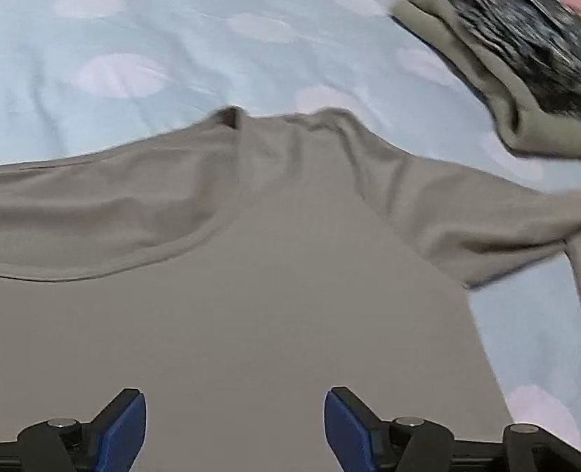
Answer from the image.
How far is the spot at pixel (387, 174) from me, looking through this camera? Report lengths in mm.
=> approximately 390 mm
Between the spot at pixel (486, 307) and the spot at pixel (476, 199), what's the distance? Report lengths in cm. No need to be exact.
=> approximately 10 cm
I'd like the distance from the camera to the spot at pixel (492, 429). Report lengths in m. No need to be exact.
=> approximately 0.26 m
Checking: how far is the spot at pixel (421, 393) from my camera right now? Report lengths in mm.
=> approximately 272 mm
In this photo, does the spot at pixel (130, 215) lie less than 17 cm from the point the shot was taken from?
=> no
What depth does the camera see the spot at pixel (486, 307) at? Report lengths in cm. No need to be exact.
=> approximately 33 cm
